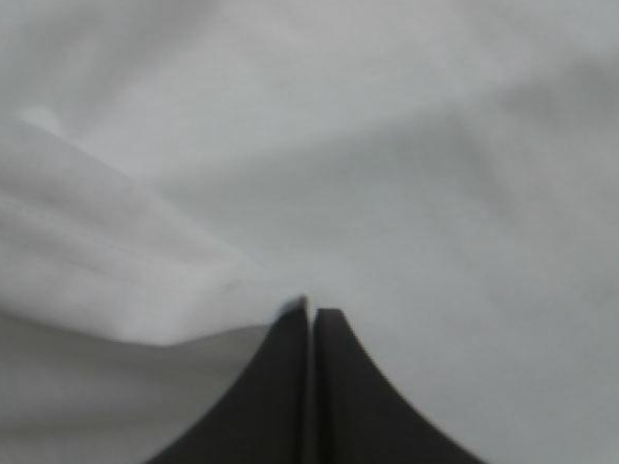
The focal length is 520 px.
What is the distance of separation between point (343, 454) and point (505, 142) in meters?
0.149

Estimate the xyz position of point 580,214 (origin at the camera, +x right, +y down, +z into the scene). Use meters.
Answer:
(0.098, -0.007, 0.189)

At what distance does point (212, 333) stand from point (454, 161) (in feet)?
0.328

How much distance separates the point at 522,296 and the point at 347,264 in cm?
6.3

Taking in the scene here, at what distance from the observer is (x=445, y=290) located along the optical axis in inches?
6.82

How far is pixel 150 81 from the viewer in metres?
0.161

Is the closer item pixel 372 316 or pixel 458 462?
pixel 458 462

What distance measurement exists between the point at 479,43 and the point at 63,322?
0.542 ft

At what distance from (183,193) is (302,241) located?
0.040 m

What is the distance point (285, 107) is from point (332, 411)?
11.4cm

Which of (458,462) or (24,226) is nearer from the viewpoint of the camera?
(458,462)

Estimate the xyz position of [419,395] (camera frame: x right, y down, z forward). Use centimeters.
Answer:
(3.5, 5.1, 16.7)

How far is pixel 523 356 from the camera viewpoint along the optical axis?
0.176 meters

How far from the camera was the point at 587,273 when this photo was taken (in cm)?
18.6

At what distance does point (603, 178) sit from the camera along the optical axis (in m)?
0.193

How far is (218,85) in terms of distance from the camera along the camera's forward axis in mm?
166

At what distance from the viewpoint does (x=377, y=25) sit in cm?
18.1

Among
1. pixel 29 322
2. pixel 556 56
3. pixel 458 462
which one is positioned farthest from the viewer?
pixel 556 56

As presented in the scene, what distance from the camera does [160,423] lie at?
14.6cm

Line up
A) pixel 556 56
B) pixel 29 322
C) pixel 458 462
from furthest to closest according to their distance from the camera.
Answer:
pixel 556 56, pixel 29 322, pixel 458 462

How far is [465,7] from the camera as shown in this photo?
0.189 metres

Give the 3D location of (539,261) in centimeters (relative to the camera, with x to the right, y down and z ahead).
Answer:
(8.0, 1.0, 18.3)

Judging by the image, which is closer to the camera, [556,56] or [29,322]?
[29,322]
